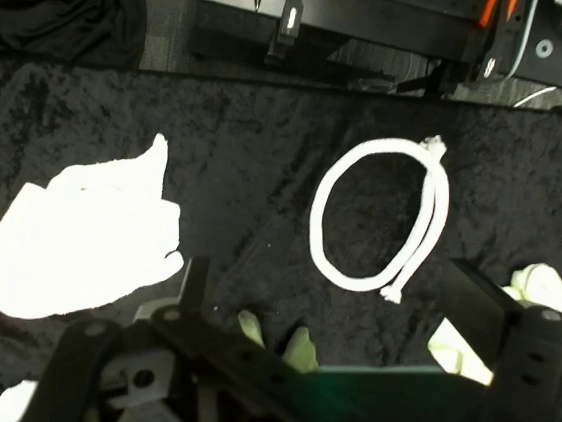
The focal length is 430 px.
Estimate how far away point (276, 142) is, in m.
0.478
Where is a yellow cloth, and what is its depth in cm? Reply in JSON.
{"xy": [538, 288], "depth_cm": 50.6}
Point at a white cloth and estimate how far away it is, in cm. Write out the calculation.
Position in the image: (85, 239)
Edges: (60, 173), (107, 303)
Size in the image = √((107 - 60)² + (303 - 173)²) = 138 px
Actual size ≈ 15.6 cm
Depth = focal length · actual size / size in the image = 430 · 15.6 / 138 = 48.6 cm
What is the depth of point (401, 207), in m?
0.494
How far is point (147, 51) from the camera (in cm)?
130.5
